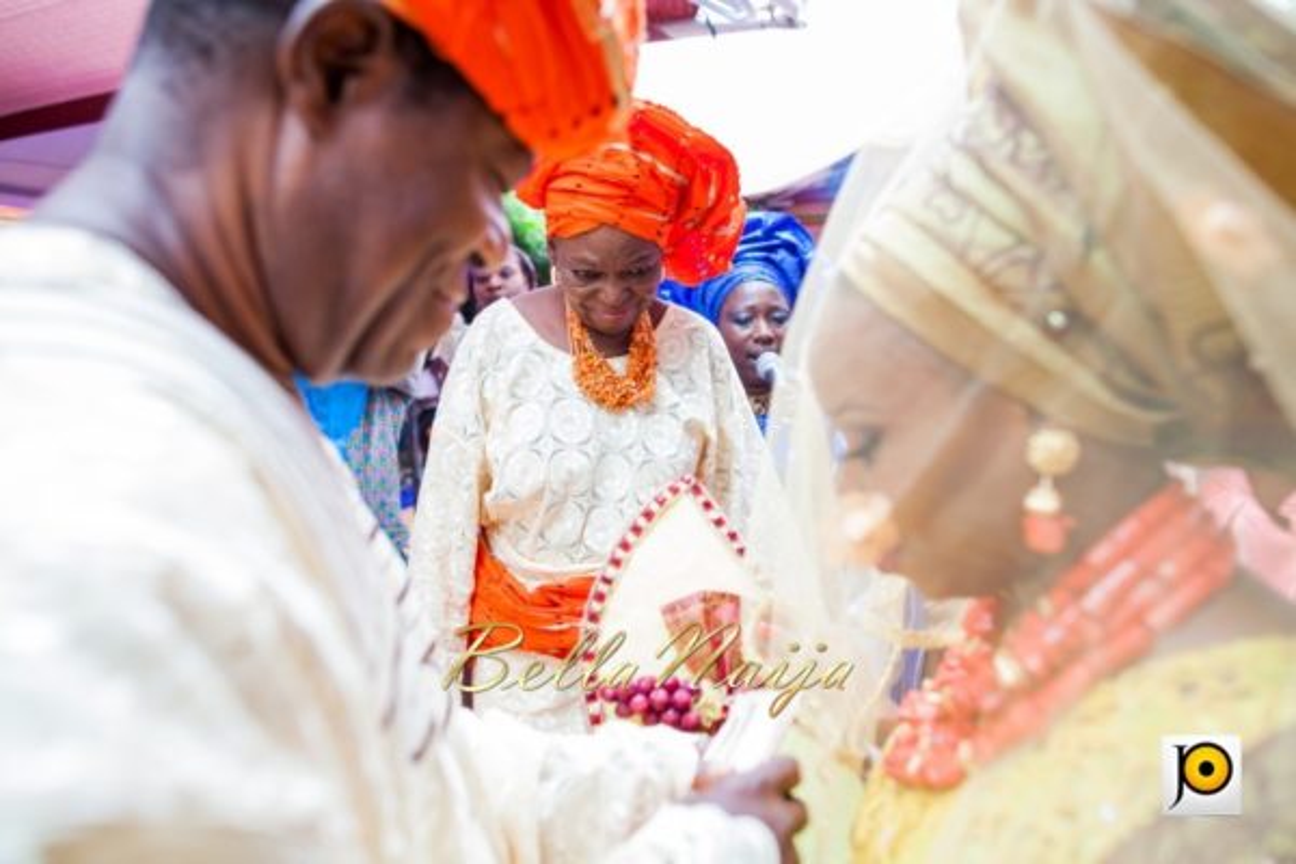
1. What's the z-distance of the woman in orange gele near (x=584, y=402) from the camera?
About 2.89 m from the camera.
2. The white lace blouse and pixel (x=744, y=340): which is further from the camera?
I think pixel (x=744, y=340).
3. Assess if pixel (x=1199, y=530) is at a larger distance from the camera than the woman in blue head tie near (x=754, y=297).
no
